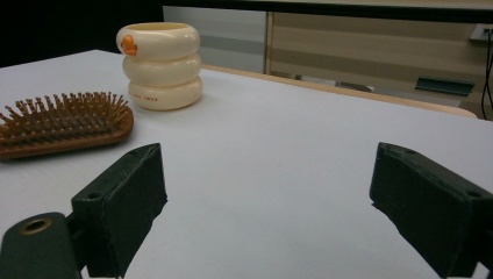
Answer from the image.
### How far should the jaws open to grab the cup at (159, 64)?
about 9.6 cm

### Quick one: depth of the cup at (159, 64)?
about 30.1 cm

